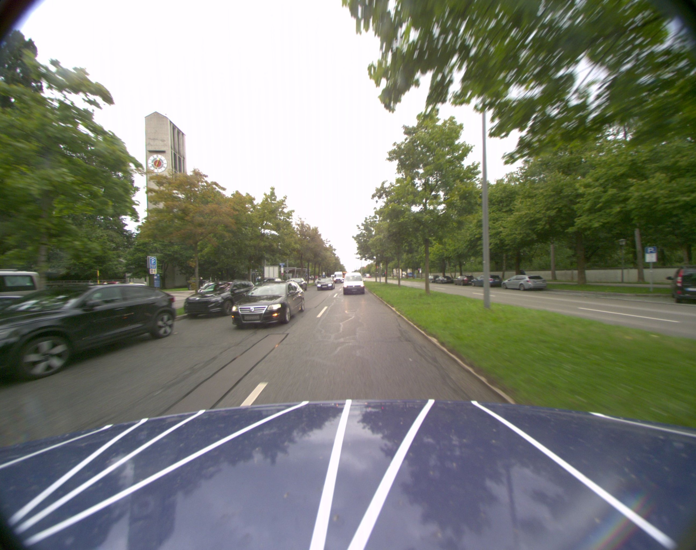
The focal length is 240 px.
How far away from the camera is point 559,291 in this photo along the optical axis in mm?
20902

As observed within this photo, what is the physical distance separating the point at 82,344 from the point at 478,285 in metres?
33.7

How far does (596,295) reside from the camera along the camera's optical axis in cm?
1773

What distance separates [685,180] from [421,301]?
48.9ft

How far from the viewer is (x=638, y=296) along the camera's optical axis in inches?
608

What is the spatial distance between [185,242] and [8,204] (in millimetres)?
6341

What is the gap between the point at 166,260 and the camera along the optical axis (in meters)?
40.5

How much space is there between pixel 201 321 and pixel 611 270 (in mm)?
42159

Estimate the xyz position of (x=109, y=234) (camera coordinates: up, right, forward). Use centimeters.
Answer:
(609, -3339, 3403)

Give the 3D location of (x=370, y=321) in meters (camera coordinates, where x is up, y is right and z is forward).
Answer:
(-1.59, 0.76, 8.95)

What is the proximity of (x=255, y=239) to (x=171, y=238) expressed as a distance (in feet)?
30.3

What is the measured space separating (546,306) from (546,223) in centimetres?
1117

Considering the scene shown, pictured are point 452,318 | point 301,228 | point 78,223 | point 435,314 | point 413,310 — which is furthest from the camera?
point 301,228

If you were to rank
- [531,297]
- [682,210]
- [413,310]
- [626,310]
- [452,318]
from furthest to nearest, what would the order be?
[531,297]
[682,210]
[626,310]
[413,310]
[452,318]

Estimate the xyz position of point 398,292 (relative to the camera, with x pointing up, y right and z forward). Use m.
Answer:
(-1.16, 3.77, 18.96)

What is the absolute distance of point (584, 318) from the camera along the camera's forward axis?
8.88m

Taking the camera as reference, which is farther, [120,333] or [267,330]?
[267,330]

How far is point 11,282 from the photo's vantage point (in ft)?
37.5

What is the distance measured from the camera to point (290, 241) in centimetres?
1917

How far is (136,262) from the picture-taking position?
98.7 ft

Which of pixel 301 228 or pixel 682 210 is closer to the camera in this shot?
pixel 682 210

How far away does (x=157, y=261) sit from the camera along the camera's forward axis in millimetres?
33044

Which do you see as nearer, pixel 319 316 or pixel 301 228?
pixel 319 316
